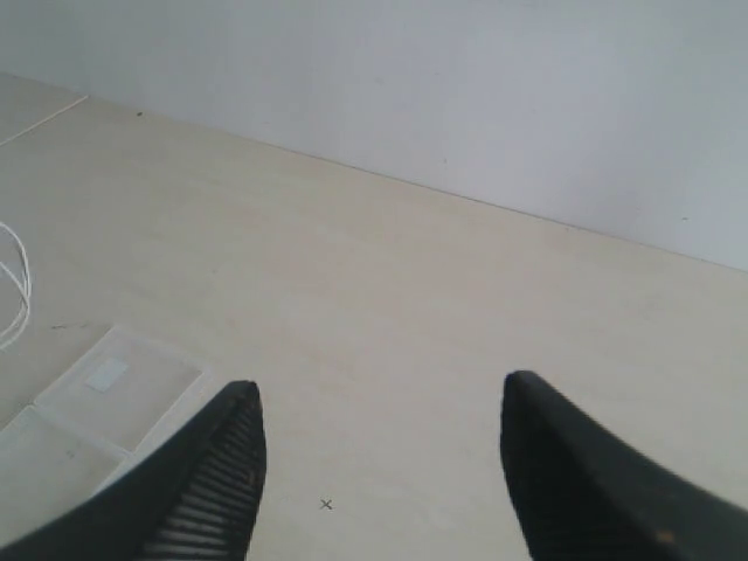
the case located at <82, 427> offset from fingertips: 9.2 inches left, 8.8 inches down, 11.8 inches forward
